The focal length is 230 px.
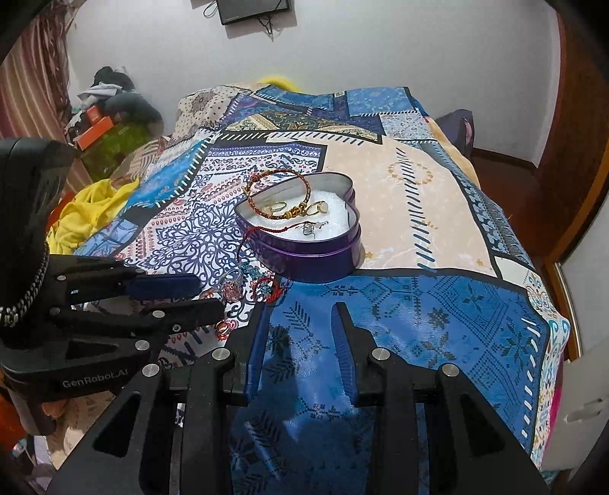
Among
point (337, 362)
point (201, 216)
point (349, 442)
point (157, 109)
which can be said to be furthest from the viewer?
point (157, 109)

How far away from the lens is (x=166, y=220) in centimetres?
23.0

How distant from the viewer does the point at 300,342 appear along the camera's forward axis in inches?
5.16

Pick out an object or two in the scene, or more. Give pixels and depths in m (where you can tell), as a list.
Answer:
- pink-stone ring (230,284)
- red-gold braided bracelet (267,194)
- patterned patchwork cloth (419,213): 0.186 m
- red-teal bead bracelet (267,286)
- purple heart-shaped tin (305,255): 0.142 m

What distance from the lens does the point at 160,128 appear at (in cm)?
140.7

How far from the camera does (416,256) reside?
0.496 ft

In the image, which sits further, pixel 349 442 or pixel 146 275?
pixel 146 275

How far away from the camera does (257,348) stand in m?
0.085

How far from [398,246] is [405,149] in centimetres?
19.9

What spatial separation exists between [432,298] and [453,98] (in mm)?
1584

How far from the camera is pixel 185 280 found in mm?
157

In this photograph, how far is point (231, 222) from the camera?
0.720ft

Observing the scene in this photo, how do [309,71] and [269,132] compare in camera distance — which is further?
[309,71]

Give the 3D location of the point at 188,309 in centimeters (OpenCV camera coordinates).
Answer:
(-6.3, 3.4, 12.5)

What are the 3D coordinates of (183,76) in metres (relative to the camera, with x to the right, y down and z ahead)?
(-0.745, -1.158, 1.096)

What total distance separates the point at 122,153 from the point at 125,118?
0.265 m

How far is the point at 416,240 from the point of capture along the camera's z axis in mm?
163

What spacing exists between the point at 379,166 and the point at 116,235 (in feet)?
1.003
